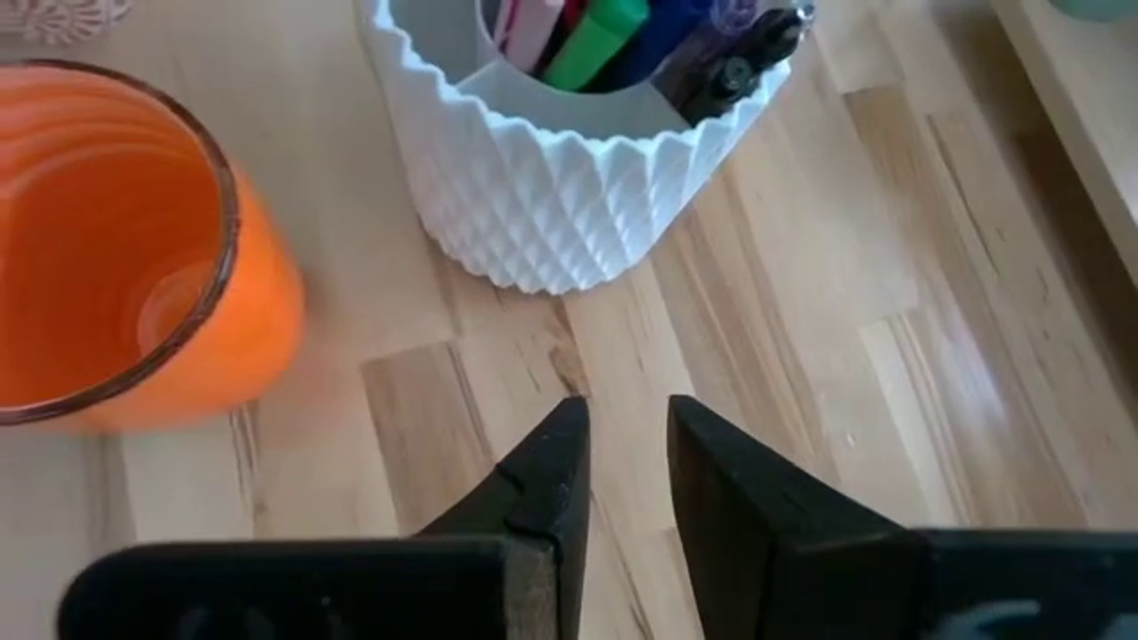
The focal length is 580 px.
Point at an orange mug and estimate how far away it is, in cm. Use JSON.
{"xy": [107, 249], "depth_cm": 19.3}
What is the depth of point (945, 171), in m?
0.30
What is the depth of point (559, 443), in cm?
8.3
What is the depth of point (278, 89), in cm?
25.5
